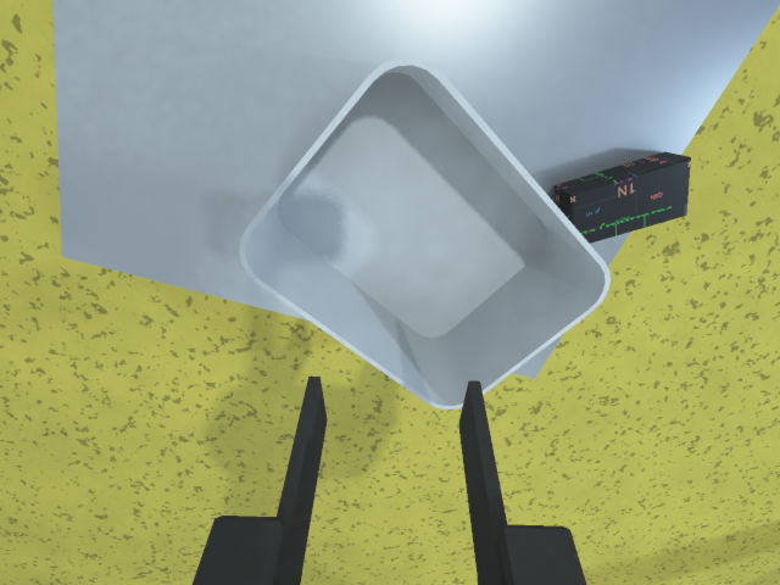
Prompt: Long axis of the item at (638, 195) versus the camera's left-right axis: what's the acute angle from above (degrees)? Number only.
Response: 17

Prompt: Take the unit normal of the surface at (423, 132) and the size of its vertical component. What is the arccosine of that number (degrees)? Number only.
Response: 0

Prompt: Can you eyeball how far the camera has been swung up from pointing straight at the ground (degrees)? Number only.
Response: 28

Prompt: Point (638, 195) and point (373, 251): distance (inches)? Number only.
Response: 4.7

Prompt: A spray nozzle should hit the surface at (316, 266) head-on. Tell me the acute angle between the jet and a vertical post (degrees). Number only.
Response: 90

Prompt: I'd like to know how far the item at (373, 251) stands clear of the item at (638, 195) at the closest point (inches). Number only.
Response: 0.2

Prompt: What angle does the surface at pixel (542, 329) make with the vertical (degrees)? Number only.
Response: 0

